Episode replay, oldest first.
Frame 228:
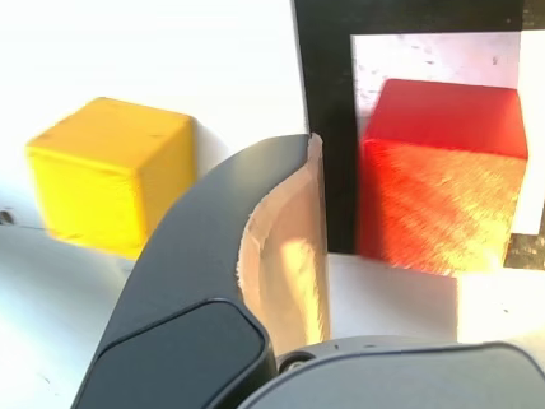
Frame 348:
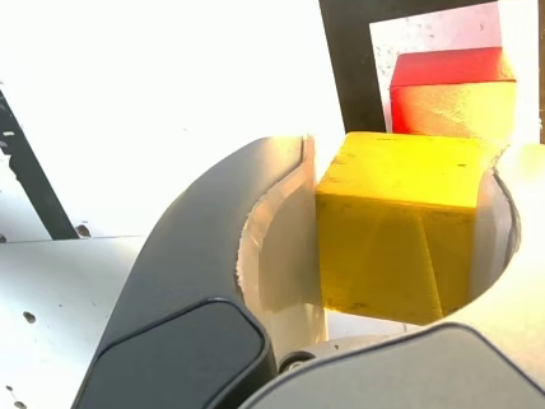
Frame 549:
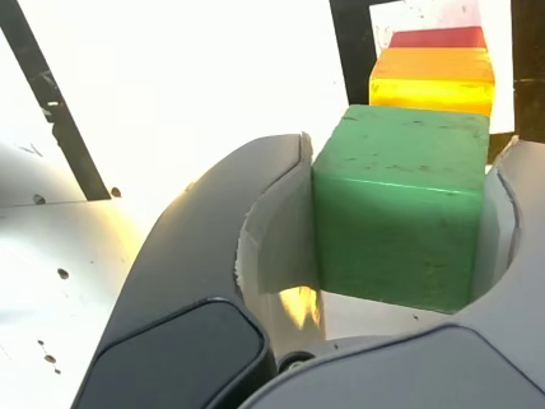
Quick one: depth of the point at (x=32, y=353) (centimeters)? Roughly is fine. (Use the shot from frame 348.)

38

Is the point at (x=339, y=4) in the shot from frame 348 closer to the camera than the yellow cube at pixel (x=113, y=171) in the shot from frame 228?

no

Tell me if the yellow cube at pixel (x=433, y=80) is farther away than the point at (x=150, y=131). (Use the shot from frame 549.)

no

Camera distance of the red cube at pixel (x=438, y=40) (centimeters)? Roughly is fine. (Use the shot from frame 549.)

20

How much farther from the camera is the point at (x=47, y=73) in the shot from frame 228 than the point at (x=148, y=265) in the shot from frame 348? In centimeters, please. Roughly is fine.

11

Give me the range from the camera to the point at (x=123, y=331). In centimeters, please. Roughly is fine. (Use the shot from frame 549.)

7

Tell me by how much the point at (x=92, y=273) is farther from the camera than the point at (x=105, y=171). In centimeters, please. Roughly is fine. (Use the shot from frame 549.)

6

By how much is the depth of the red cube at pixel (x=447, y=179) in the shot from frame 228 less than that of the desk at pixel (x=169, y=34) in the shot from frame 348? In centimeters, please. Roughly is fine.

10

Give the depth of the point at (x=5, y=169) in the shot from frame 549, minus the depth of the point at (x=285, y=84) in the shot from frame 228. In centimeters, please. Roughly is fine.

19

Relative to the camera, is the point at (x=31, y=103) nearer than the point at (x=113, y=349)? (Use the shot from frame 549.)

no

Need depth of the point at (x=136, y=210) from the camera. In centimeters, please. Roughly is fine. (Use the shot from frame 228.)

16

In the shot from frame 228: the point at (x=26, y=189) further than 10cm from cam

yes

